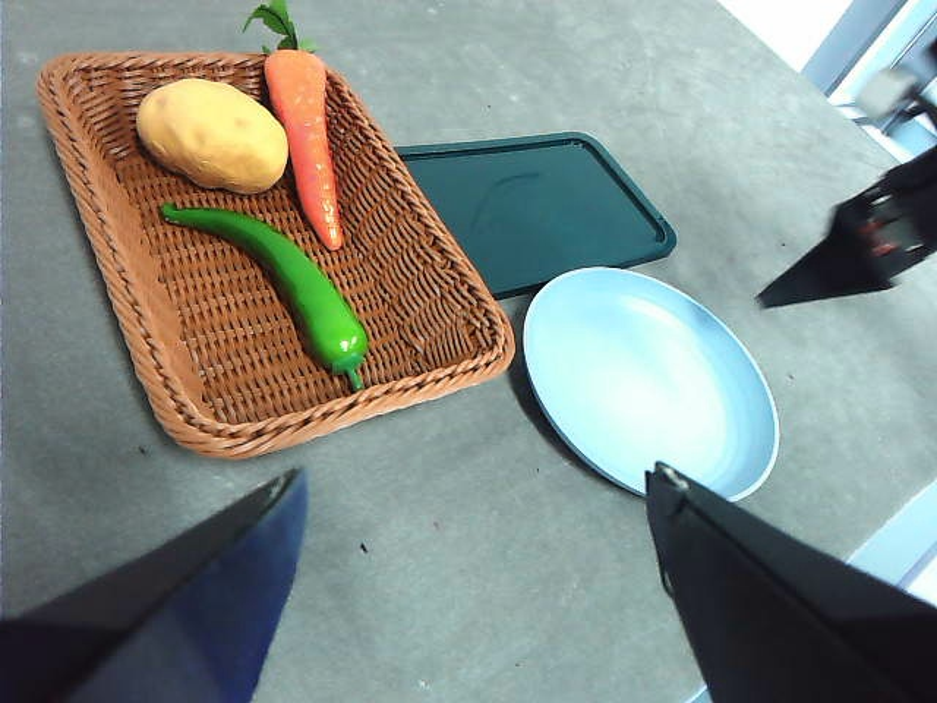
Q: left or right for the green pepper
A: left
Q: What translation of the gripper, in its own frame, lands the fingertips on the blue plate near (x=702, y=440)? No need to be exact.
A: 16 centimeters right, 16 centimeters down, 31 centimeters forward
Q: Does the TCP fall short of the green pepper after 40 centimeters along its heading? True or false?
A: false
